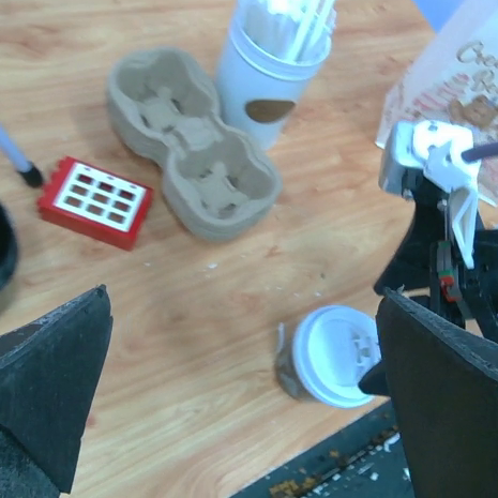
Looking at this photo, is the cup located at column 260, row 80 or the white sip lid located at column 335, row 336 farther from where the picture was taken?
The cup.
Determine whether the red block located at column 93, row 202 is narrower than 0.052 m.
No.
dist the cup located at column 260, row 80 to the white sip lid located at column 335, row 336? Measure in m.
Approx. 0.27 m.
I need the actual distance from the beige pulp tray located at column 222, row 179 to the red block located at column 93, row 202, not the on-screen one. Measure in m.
Approx. 0.14 m.
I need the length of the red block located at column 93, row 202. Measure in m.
Approx. 0.10 m.
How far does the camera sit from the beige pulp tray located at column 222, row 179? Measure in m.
Approx. 0.51 m.
